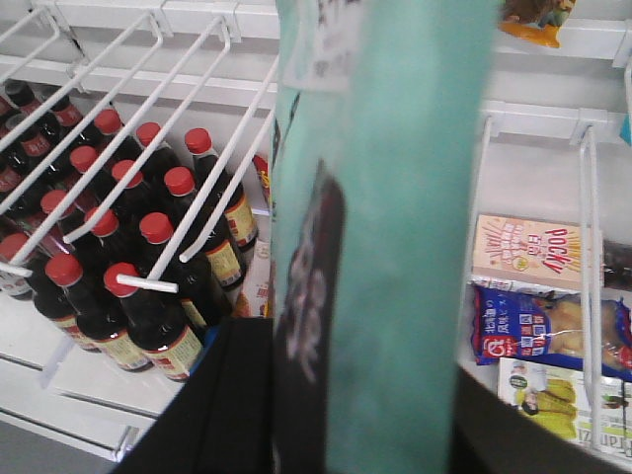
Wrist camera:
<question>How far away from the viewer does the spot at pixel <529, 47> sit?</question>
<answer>43.5 centimeters</answer>
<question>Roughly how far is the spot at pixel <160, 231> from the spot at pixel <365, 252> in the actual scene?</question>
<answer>49.5 centimeters</answer>
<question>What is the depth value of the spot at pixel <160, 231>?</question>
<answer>52.3 centimeters</answer>
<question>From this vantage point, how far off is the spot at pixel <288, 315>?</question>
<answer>8.1 centimeters</answer>
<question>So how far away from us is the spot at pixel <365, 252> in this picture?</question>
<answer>5.8 centimeters</answer>
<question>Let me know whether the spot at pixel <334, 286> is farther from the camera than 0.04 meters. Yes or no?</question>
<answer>yes</answer>
